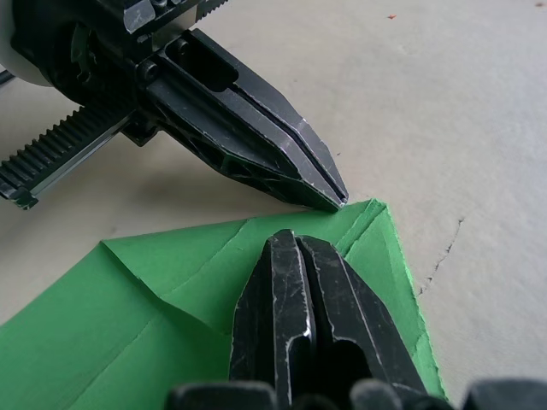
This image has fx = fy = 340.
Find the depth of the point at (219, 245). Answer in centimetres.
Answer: about 11.3 cm
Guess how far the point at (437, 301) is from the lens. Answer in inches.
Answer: about 3.6 in
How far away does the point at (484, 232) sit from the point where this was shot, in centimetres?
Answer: about 10.0 cm
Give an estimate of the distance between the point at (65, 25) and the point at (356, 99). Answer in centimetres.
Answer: about 10.6 cm
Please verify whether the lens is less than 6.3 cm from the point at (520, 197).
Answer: no
